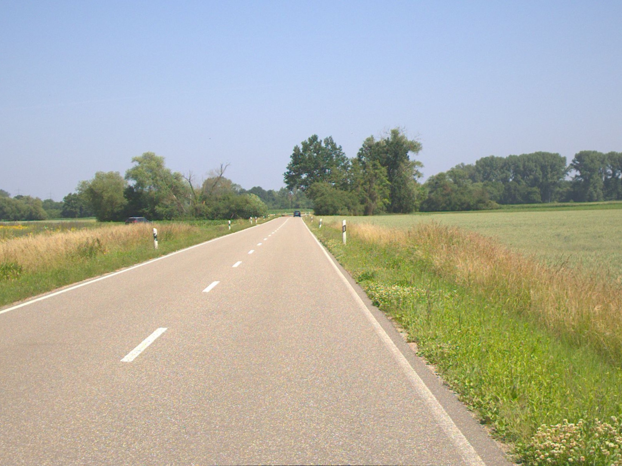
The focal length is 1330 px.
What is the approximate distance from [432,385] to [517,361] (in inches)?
30.7

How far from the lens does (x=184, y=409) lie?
1035 centimetres

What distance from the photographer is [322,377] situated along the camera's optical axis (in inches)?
484

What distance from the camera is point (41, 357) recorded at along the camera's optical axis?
14.2 meters

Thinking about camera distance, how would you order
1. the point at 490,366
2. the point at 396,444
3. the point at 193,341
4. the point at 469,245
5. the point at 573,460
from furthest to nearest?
1. the point at 469,245
2. the point at 193,341
3. the point at 490,366
4. the point at 396,444
5. the point at 573,460

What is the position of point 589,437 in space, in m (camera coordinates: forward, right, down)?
(7.19, 1.50, 1.10)

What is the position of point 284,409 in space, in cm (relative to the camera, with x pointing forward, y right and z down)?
(1035, -20, 137)

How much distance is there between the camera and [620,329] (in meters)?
14.2

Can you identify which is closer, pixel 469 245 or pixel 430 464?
pixel 430 464

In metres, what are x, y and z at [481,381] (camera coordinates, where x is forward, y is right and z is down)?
(11.65, 1.49, 1.29)

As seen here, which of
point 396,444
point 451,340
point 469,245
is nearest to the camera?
point 396,444

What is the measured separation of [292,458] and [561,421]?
5.86ft

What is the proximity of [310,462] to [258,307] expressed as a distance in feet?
43.2

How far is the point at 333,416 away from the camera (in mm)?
10009

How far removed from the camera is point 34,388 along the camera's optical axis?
11.7 metres

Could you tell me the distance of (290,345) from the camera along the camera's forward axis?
1531 cm

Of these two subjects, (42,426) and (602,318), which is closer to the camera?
(42,426)

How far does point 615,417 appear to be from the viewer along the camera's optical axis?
8486 mm

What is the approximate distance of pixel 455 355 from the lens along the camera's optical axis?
13.4 metres

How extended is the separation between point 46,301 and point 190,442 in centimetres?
1485

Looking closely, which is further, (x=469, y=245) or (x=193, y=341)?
(x=469, y=245)

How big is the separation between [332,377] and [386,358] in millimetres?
1875

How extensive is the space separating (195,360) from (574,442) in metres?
6.47
